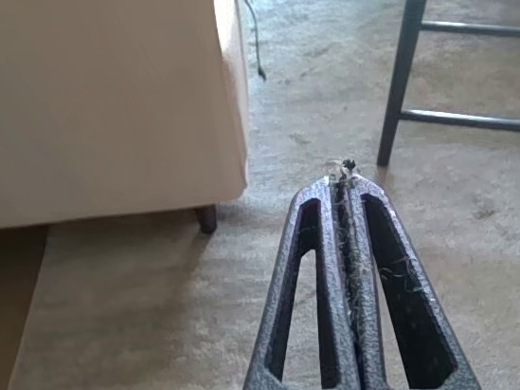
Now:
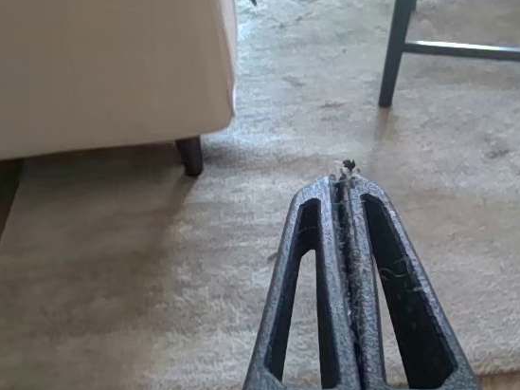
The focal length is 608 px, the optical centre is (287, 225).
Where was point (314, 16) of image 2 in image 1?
[318, 72]
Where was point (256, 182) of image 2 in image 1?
[266, 240]
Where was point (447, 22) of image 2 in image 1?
[440, 80]
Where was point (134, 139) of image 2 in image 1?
[157, 207]
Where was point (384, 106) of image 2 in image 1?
[381, 166]
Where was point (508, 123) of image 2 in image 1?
[495, 184]
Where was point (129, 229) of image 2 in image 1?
[151, 284]
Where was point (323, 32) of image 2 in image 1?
[326, 89]
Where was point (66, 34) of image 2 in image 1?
[100, 124]
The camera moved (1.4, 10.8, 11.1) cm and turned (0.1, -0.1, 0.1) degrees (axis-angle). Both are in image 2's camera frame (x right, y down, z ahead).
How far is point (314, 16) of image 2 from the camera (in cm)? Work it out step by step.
Same point in image 1: (318, 72)
Lens distortion: small
Without the rotation = (318, 72) rotated by (-0.1, 0.1, -0.1) degrees = (319, 73)
Parallax in y = 73 - 16 = 57 px
Pixels from centre = 73 - 225 = -152 px
Depth = (focal length * move down - pixels from centre * move ahead) / parallax = (608 * 10.8 - (-152) * 11.1) / 57 = (6566.4 - (-1687.2)) / 57 = 8253.6 / 57 = 144.8 cm
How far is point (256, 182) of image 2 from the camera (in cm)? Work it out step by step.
Same point in image 1: (266, 240)
Lens distortion: small
Without the rotation = (266, 240) rotated by (-0.1, 0.1, -0.1) degrees = (267, 241)
Parallax in y = 241 - 182 = 59 px
Pixels from centre = 241 - 225 = 16 px
Depth = (focal length * move down - pixels from centre * move ahead) / parallax = (608 * 10.8 - 16 * 11.1) / 59 = (6566.4 - 177.6) / 59 = 6388.8 / 59 = 108.3 cm
